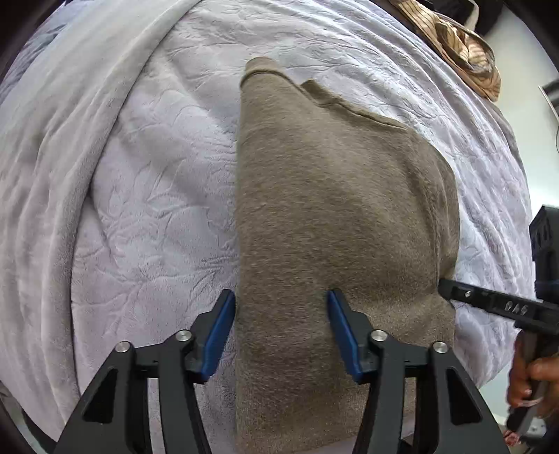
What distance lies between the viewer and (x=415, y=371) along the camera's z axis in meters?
0.060

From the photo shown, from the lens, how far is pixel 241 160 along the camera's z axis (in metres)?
0.132

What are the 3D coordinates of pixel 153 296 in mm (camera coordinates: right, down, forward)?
(-91, 42, 132)

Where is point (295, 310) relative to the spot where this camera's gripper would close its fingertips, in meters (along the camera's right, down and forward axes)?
(0.008, 0.004, -0.020)

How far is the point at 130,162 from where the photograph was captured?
0.145 m

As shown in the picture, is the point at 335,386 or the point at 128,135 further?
the point at 128,135

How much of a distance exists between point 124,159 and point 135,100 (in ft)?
0.236

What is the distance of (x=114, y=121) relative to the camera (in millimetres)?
145

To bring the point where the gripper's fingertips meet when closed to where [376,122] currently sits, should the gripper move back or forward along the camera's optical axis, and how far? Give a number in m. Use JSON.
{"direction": "forward", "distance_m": 0.038}

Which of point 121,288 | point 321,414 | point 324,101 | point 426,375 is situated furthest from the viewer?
point 324,101

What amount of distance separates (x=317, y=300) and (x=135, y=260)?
13.1cm

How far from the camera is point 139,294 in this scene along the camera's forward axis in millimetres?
130

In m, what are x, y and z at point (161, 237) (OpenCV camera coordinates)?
(-0.086, 0.000, 0.141)

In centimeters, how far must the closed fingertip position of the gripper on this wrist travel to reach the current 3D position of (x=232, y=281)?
3.6

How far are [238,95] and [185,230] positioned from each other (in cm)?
13.5

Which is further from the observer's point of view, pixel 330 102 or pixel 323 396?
pixel 330 102

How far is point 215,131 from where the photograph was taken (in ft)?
0.527

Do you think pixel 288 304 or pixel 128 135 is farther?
pixel 128 135

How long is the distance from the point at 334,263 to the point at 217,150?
4.85 inches

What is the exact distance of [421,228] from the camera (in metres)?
0.154

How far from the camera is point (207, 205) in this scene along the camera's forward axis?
5.93 inches

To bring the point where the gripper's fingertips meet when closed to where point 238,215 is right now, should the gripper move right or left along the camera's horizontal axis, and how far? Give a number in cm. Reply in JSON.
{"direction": "left", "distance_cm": 2.5}

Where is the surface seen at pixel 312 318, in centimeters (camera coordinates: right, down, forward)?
(1.8, 4.4, 11.1)

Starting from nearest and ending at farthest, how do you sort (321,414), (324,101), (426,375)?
(426,375), (321,414), (324,101)

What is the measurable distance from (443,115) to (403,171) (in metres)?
0.265

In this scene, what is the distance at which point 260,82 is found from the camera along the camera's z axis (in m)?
0.133

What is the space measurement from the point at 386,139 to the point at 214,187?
6.31 inches
